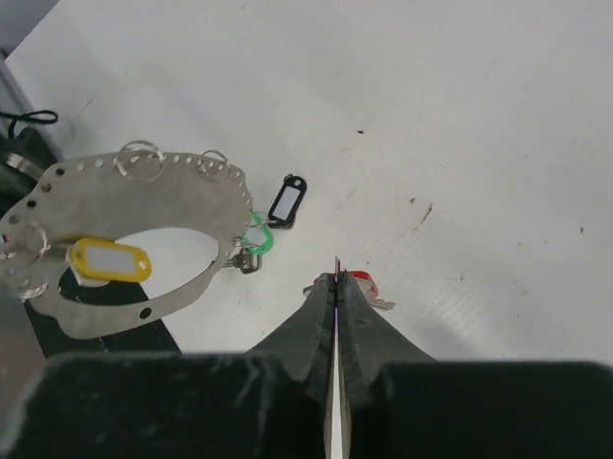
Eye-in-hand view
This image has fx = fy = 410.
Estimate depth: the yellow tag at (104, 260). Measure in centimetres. 22.0 centimetres, roughly.
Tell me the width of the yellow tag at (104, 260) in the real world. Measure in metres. Probably around 0.020 metres.
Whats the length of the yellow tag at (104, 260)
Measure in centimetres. It's about 4.6 centimetres long.
